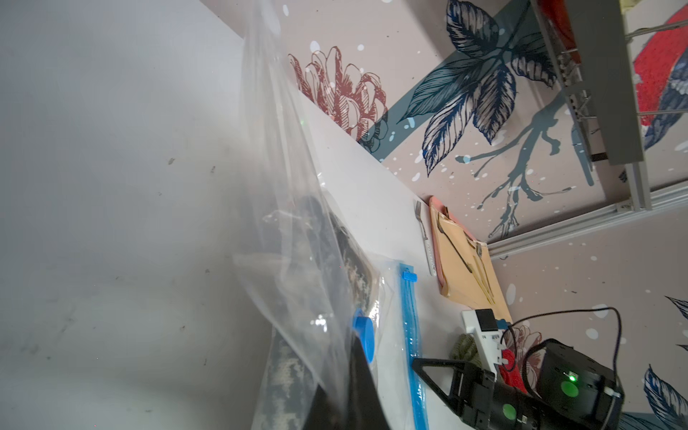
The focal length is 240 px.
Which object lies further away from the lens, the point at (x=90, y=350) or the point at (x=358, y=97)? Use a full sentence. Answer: For the point at (x=90, y=350) versus the point at (x=358, y=97), the deeper object is the point at (x=358, y=97).
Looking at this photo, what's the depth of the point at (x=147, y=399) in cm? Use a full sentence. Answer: Relative to the camera, the point at (x=147, y=399) sits at a depth of 17.5 cm.
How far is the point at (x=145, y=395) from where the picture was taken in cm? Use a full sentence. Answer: In this image, the depth of the point at (x=145, y=395) is roughly 17.6 cm.
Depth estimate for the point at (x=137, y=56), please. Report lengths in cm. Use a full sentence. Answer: Along the camera's viewing axis, the point at (x=137, y=56) is 26.8 cm out.
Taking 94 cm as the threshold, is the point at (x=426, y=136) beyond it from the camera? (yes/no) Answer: no
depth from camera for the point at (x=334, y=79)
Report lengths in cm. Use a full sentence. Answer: Measured from the camera, the point at (x=334, y=79) is 48.3 cm away.
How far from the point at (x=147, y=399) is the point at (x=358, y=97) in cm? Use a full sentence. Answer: The vector from the point at (x=358, y=97) to the point at (x=147, y=399) has a length of 51.8 cm.
